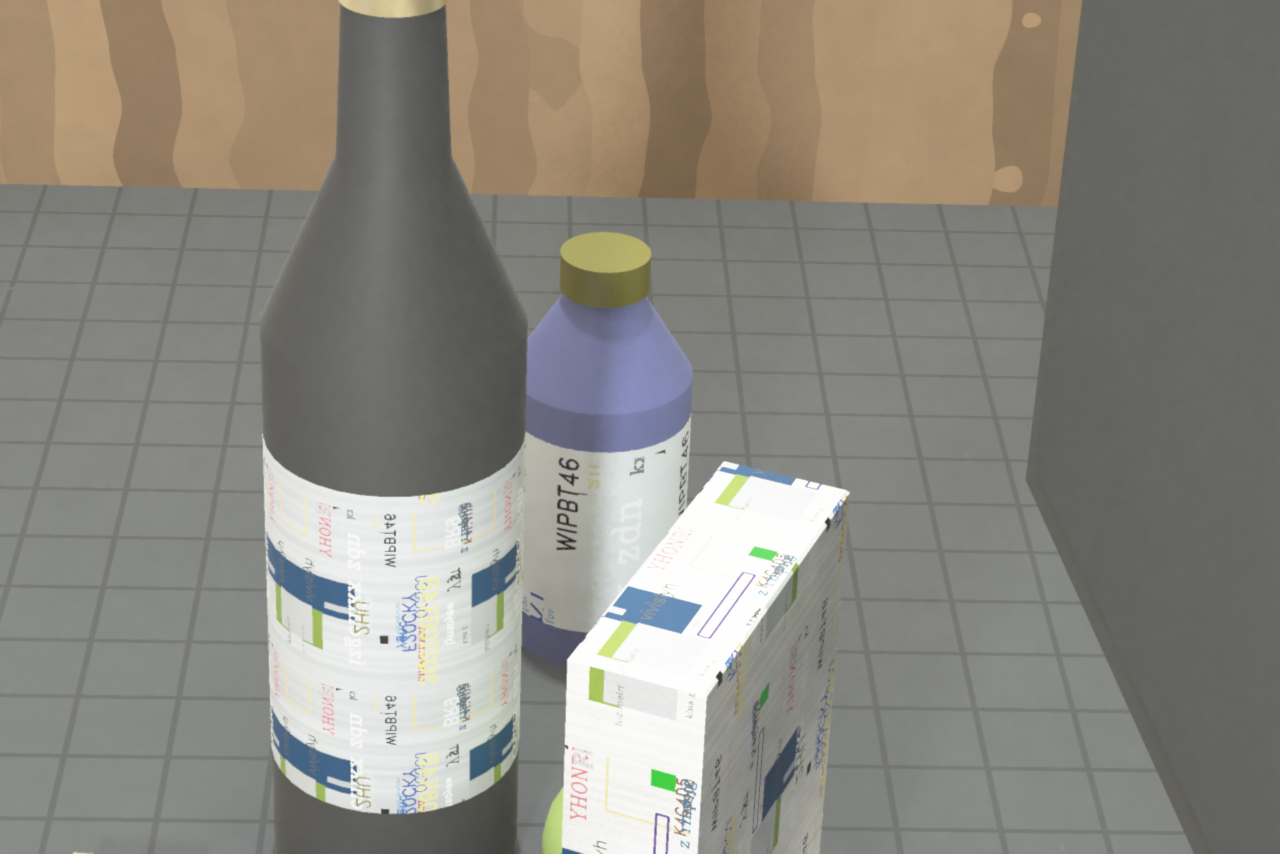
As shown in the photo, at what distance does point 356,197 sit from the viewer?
2.679 ft

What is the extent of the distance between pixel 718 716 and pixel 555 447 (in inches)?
11.86

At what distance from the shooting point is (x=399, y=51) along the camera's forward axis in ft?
2.62

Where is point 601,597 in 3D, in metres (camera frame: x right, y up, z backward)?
(-0.013, -0.058, -1.019)

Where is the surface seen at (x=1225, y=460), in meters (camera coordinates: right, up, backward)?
(0.140, -0.008, -0.715)

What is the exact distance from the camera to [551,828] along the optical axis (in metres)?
0.89

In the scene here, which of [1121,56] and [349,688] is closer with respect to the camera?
[1121,56]

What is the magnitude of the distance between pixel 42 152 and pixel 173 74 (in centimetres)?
7.2

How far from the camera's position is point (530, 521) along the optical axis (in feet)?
3.33

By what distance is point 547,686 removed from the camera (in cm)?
102.3

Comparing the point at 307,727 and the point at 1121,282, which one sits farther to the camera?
the point at 307,727

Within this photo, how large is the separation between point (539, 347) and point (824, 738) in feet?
0.77

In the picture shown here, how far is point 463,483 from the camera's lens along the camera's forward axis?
2.768ft

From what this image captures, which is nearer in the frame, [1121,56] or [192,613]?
[1121,56]

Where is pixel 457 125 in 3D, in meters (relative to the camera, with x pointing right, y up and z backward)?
(-0.082, 0.135, -1.342)

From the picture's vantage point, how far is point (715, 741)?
704 mm

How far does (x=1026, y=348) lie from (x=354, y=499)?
18.84 inches

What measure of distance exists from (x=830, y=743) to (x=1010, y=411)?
0.25 metres

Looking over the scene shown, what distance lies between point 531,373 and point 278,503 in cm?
15.6

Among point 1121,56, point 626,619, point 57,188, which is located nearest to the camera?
point 626,619

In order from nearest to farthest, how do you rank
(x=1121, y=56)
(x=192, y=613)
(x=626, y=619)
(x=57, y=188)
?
1. (x=626, y=619)
2. (x=1121, y=56)
3. (x=192, y=613)
4. (x=57, y=188)

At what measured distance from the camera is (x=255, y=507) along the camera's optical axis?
1117 mm

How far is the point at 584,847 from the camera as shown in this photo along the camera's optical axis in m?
0.72
